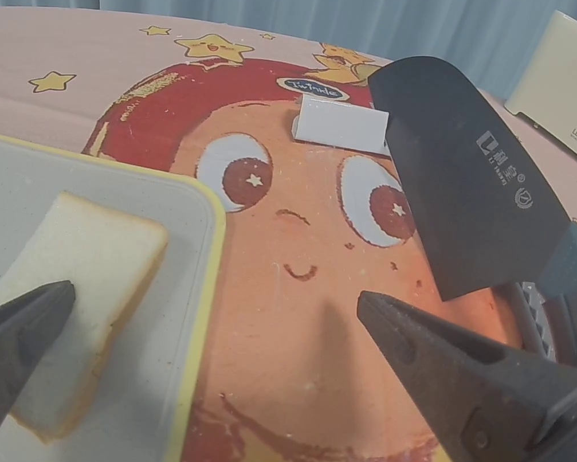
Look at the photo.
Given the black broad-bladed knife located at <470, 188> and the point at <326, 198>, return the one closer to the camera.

black broad-bladed knife located at <470, 188>

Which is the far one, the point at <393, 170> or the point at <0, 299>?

point at <393, 170>

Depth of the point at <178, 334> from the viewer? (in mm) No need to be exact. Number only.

96

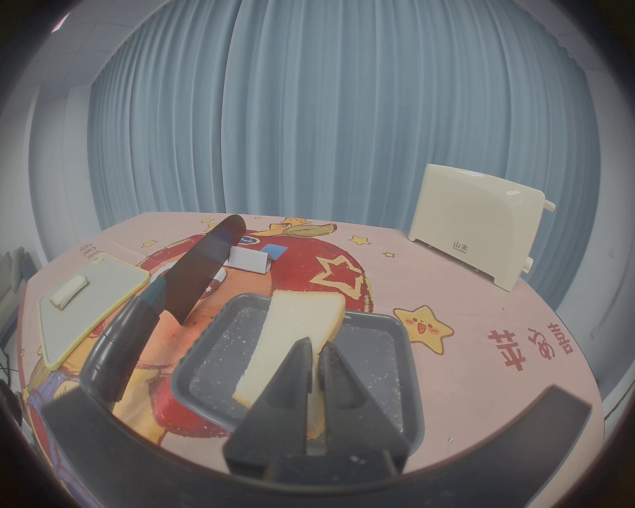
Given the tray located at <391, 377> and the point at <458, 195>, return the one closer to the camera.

tray located at <391, 377>

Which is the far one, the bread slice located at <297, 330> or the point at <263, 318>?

point at <263, 318>

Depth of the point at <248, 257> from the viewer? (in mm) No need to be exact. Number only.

209

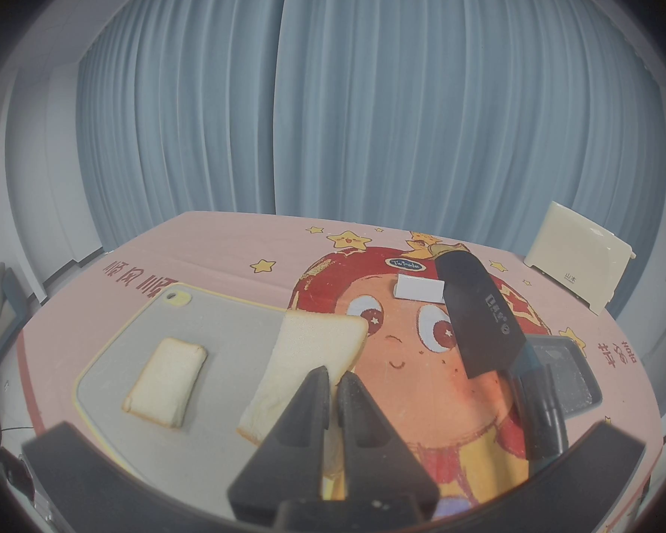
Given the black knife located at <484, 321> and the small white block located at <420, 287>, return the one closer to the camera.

black knife

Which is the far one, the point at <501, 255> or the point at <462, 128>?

point at <462, 128>

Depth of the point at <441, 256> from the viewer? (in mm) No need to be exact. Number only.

237

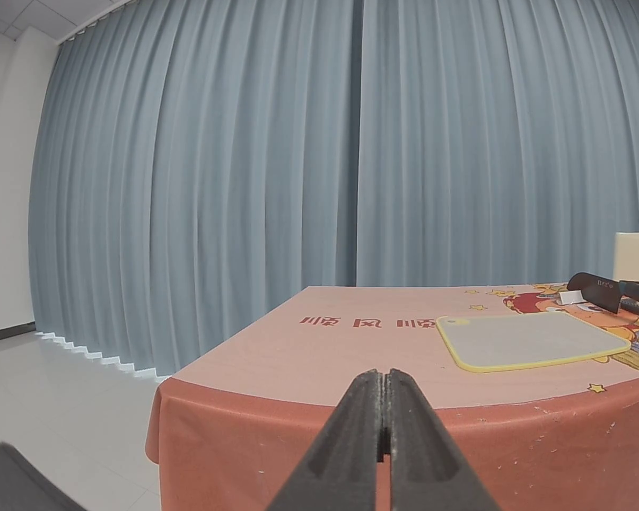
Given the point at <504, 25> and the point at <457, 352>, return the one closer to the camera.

point at <457, 352>

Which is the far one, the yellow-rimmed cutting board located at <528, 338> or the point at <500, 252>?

point at <500, 252>

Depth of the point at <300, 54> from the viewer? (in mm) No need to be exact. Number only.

1282

